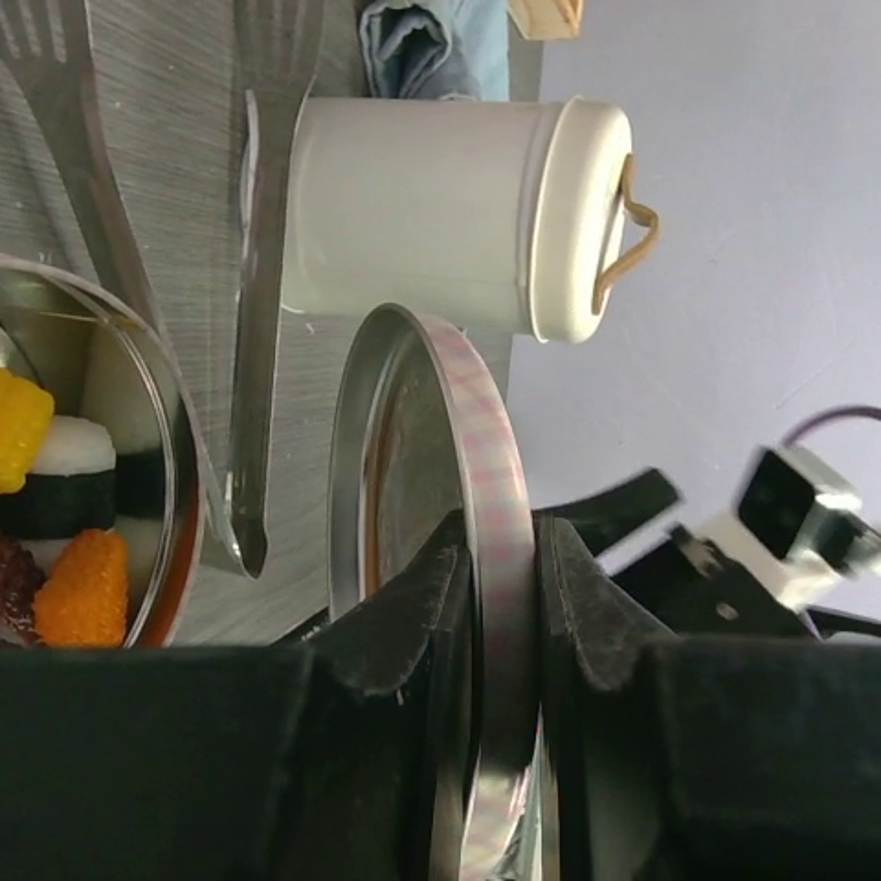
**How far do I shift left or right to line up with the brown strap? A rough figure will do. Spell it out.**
sixty-one millimetres right

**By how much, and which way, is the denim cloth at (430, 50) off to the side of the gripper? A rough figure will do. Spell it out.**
forty-five millimetres left

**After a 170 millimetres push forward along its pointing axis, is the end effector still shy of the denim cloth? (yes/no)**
yes

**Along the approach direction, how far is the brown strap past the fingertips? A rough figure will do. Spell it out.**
two hundred three millimetres

